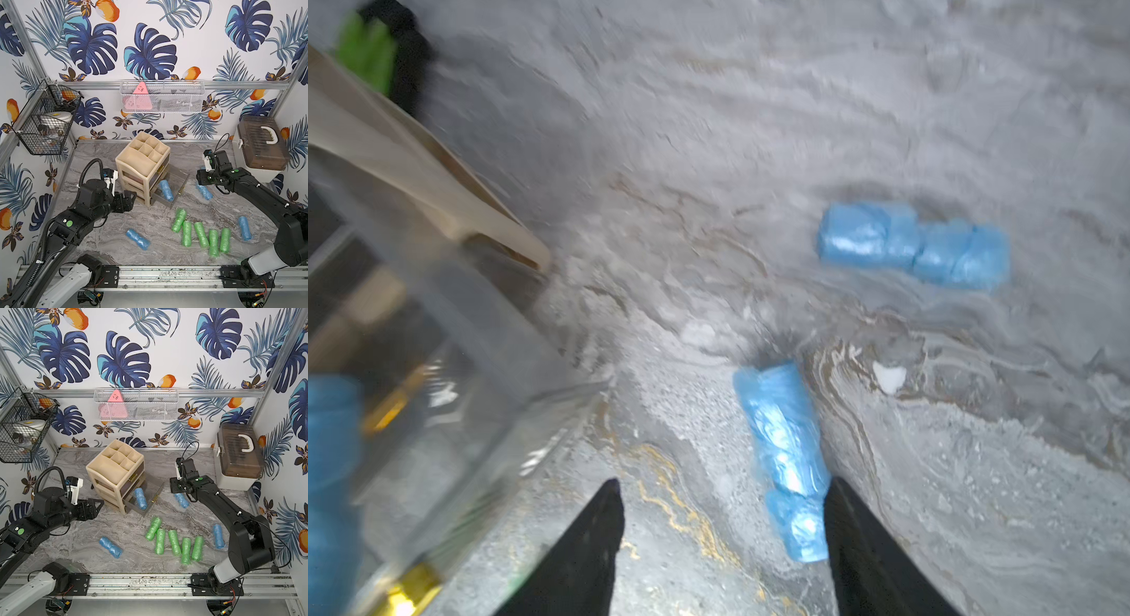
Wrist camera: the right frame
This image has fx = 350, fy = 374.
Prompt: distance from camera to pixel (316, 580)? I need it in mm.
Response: That's 136 mm.

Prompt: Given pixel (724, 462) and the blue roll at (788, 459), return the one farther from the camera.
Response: Pixel (724, 462), I'd say.

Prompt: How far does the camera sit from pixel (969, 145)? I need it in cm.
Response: Estimated at 25.2 cm.

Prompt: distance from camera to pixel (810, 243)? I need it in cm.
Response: Approximately 25.1 cm.

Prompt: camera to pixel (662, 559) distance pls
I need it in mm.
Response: Its depth is about 225 mm.

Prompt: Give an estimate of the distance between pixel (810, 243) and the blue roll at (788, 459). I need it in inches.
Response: It comes to 5.4 in.

